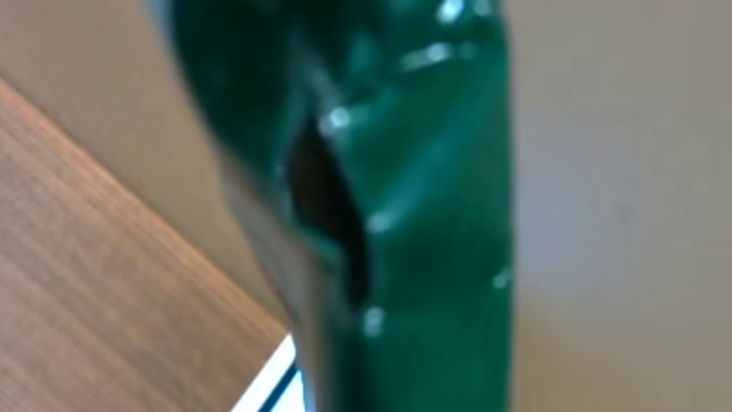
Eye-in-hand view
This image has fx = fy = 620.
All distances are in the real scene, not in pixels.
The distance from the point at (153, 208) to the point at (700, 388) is 34.8 cm.
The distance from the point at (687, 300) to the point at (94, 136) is 37.1 cm.
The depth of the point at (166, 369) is 34.2 cm.
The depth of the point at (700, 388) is 31.2 cm.
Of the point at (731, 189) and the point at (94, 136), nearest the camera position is the point at (731, 189).
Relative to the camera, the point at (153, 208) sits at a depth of 42.1 cm.
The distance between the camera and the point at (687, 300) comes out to 29.9 cm.
